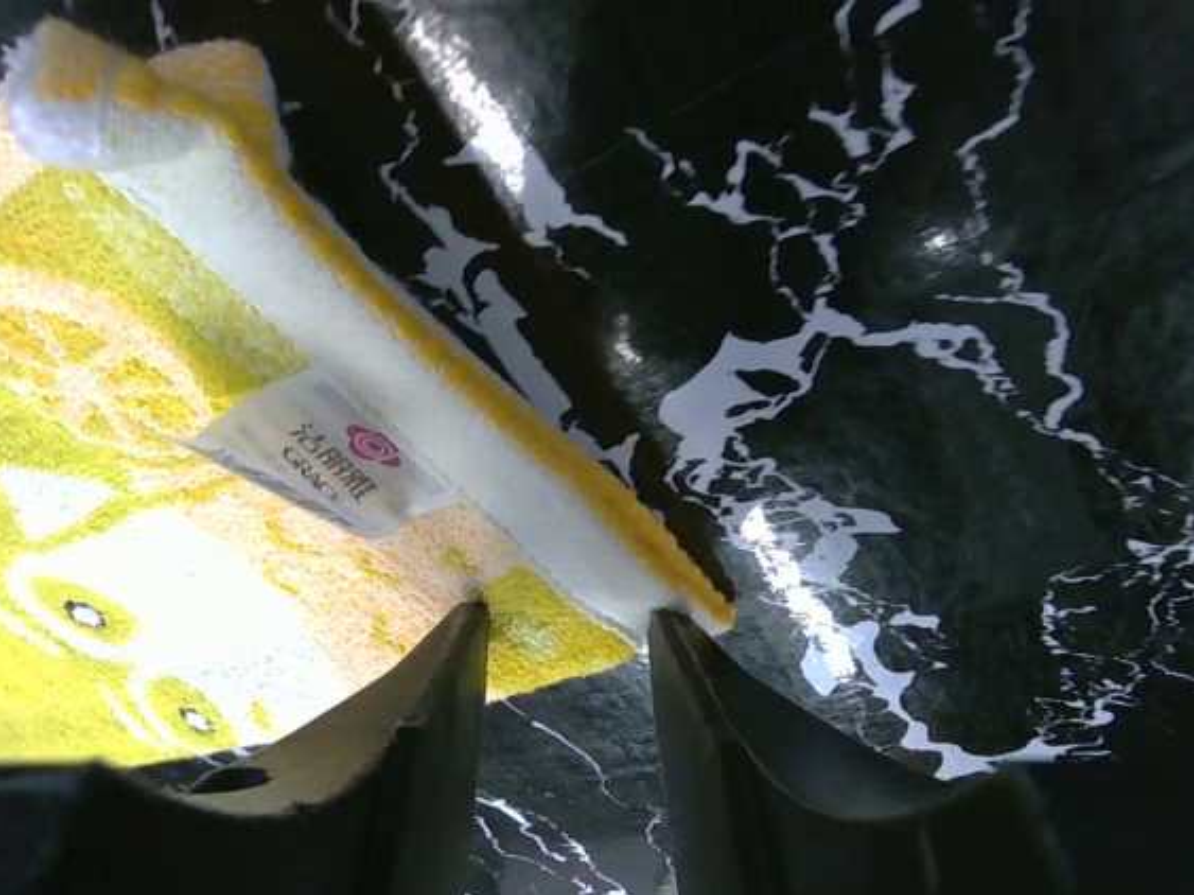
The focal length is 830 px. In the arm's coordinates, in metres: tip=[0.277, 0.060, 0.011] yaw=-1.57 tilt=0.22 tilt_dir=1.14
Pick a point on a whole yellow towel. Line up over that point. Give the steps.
Whole yellow towel: at (136, 327)
Spot straight below the gripper: (566, 626)
Error right in the image ≈ -0.053 m
Error up in the image ≈ 0.062 m
Image right, in the arm's axes = (cos(yaw), sin(yaw)) = (cos(-1.57), sin(-1.57)) = (0.001, -1.000)
Image up, in the arm's axes = (-sin(yaw), cos(yaw)) = (1.000, 0.001)
Move = error right × image right + error up × image up = -0.053 × (0.001, -1.000) + 0.062 × (1.000, 0.001) = (0.062, 0.053) m
Target = tip + move = (0.277, 0.060) + (0.062, 0.053) = (0.339, 0.113) m
Distance to move = √(0.062² + 0.053²) = 0.082 m
Lined up before moving (within 0.02 m)? 0.082 ≥ 0.02, so no
